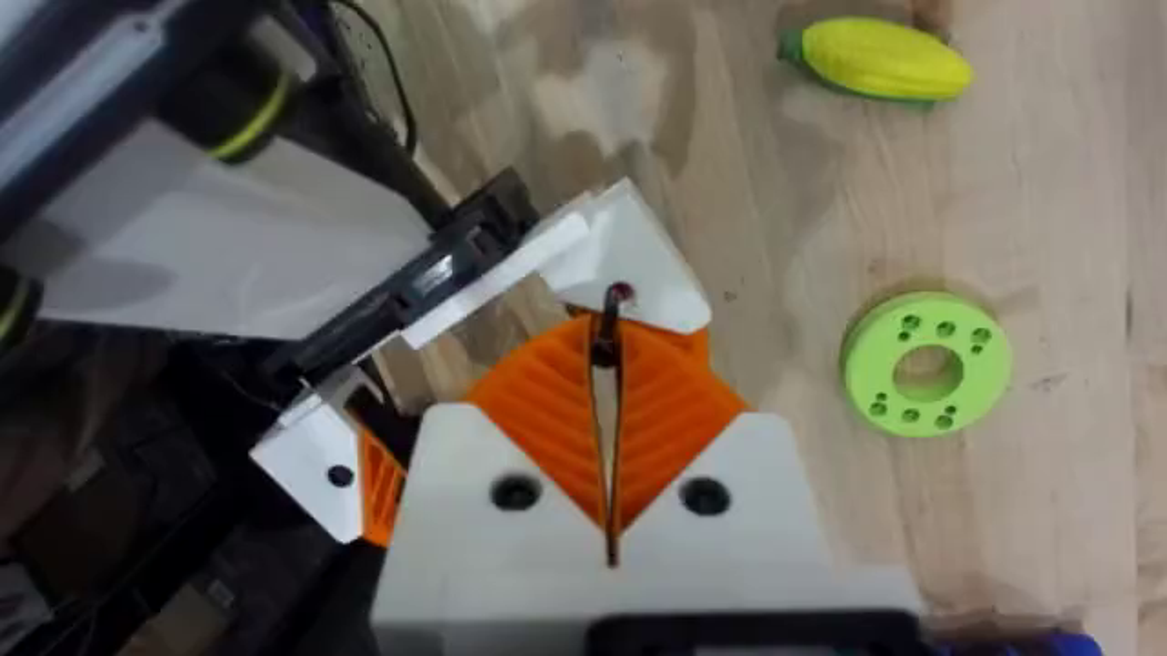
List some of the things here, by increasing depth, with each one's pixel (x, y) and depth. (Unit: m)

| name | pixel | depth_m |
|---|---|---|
| yellow toy corn | [868, 57] | 0.311 |
| green plastic ring | [976, 372] | 0.378 |

